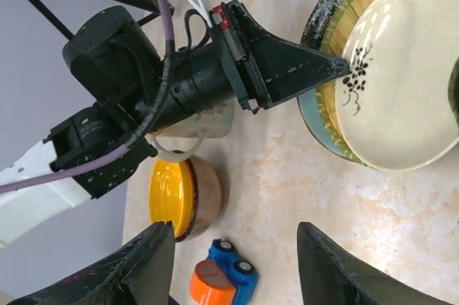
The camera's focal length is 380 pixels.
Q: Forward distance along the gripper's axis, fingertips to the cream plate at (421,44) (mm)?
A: about 192 mm
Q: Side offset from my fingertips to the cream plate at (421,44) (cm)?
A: right 14.7 cm
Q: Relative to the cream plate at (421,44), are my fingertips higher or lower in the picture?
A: lower
